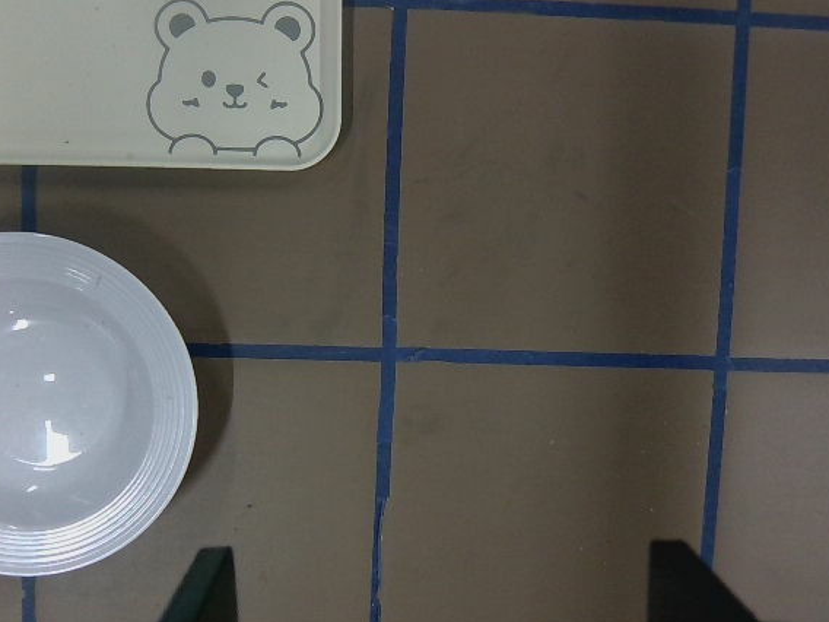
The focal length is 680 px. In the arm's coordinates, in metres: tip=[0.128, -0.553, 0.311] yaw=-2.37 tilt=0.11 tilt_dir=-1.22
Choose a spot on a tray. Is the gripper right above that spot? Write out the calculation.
Tray: at (60, 64)
Where the gripper would land: (386, 391)
Error right in the image ≈ -0.210 m
Error up in the image ≈ 0.224 m
Image right, in the arm's axes = (cos(yaw), sin(yaw)) = (cos(-2.37), sin(-2.37)) = (-0.717, -0.697)
Image up, in the arm's axes = (-sin(yaw), cos(yaw)) = (0.697, -0.717)
Move = error right × image right + error up × image up = -0.210 × (-0.717, -0.697) + 0.224 × (0.697, -0.717) = (0.307, -0.014) m
New position = tip + move = (0.128, -0.553) + (0.307, -0.014) = (0.435, -0.567) m
Length of the move = √(0.307² + (-0.014)²) = 0.307 m
Lined up (within 0.02 m)? 0.307 ≥ 0.02, so no
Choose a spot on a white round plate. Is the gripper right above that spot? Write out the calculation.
White round plate: at (57, 409)
Where the gripper would land: (386, 391)
Error right in the image ≈ -0.226 m
Error up in the image ≈ -0.005 m
Image right, in the arm's axes = (cos(yaw), sin(yaw)) = (cos(-2.37), sin(-2.37)) = (-0.717, -0.697)
Image up, in the arm's axes = (-sin(yaw), cos(yaw)) = (0.697, -0.717)
Move = error right × image right + error up × image up = -0.226 × (-0.717, -0.697) + (-0.005) × (0.697, -0.717) = (0.159, 0.161) m
New position = tip + move = (0.128, -0.553) + (0.159, 0.161) = (0.287, -0.392) m
Length of the move = √(0.159² + 0.161²) = 0.226 m
Lined up (within 0.02 m)? 0.226 ≥ 0.02, so no
